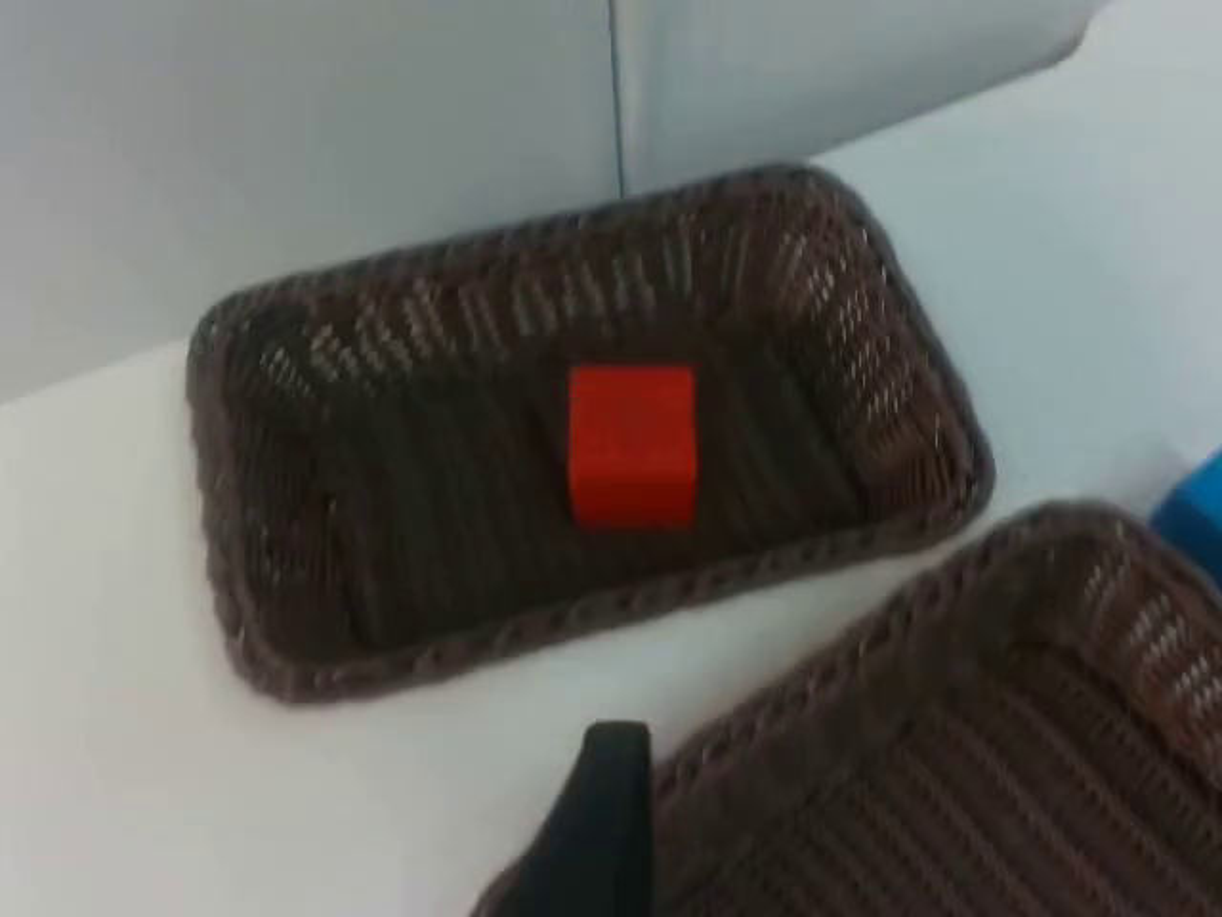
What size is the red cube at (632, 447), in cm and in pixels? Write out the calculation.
Physical size ≈ 6.8 cm
Opposite edges: (632, 365), (632, 528)
Size in pixels = 528 − 365 = 163 px
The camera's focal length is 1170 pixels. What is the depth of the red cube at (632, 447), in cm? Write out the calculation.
Distance = focal length × physical size / size in pixels = 1170 × 6.8 / 163 = 48.8 cm
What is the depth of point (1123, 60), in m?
0.638
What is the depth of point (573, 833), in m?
0.091
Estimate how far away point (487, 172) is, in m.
0.567
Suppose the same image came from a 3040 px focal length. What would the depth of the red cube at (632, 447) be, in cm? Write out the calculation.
Distance = focal length × physical size / size in pixels = 3040 × 6.8 / 163 = 126.8 cm
